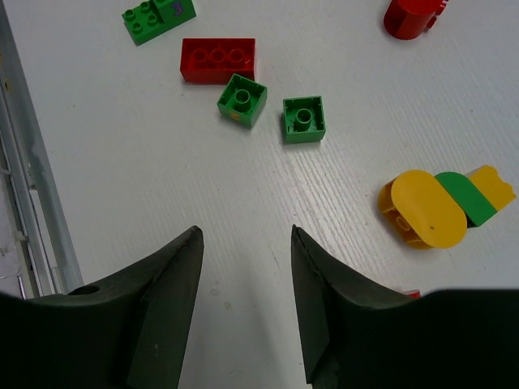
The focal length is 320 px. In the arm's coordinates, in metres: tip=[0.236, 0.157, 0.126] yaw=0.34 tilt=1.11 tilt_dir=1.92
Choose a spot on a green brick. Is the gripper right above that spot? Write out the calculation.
Green brick: pixel (242, 100)
Where the gripper would land: (254, 249)
Offset right in the image: about -0.011 m
Offset up in the image: about 0.127 m
Image right, in the arm's axes = (cos(yaw), sin(yaw)) = (cos(0.34), sin(0.34)) = (0.943, 0.333)
Image up, in the arm's axes = (-sin(yaw), cos(yaw)) = (-0.333, 0.943)
Move = offset right * image right + offset up * image up = -0.011 * (0.943, 0.333) + 0.127 * (-0.333, 0.943) = (-0.053, 0.116) m
Goal = tip + move = (0.236, 0.157) + (-0.053, 0.116) = (0.183, 0.273) m
Distance to move = sqrt((-0.053)^2 + 0.116^2) = 0.128 m
Lined up (within 0.02 m)? 0.128 >= 0.02, so no
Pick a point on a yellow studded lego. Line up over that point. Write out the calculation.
Yellow studded lego: pixel (498, 190)
Where the gripper would land: (254, 249)
Offset right in the image: about 0.181 m
Offset up in the image: about 0.041 m
Image right, in the arm's axes = (cos(yaw), sin(yaw)) = (cos(0.34), sin(0.34)) = (0.943, 0.333)
Image up, in the arm's axes = (-sin(yaw), cos(yaw)) = (-0.333, 0.943)
Move = offset right * image right + offset up * image up = 0.181 * (0.943, 0.333) + 0.041 * (-0.333, 0.943) = (0.157, 0.099) m
Goal = tip + move = (0.236, 0.157) + (0.157, 0.099) = (0.393, 0.256) m
Distance to move = sqrt(0.157^2 + 0.099^2) = 0.186 m
Lined up already (within 0.02 m)? 0.186 >= 0.02, so no
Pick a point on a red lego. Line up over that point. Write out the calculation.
Red lego: pixel (209, 60)
Where the gripper would land: (254, 249)
Offset right in the image: about -0.040 m
Offset up in the image: about 0.162 m
Image right, in the arm's axes = (cos(yaw), sin(yaw)) = (cos(0.34), sin(0.34)) = (0.943, 0.333)
Image up, in the arm's axes = (-sin(yaw), cos(yaw)) = (-0.333, 0.943)
Move = offset right * image right + offset up * image up = -0.040 * (0.943, 0.333) + 0.162 * (-0.333, 0.943) = (-0.092, 0.139) m
Goal = tip + move = (0.236, 0.157) + (-0.092, 0.139) = (0.144, 0.296) m
Distance to move = sqrt((-0.092)^2 + 0.139^2) = 0.167 m
Lined up already (within 0.02 m)? 0.167 >= 0.02, so no
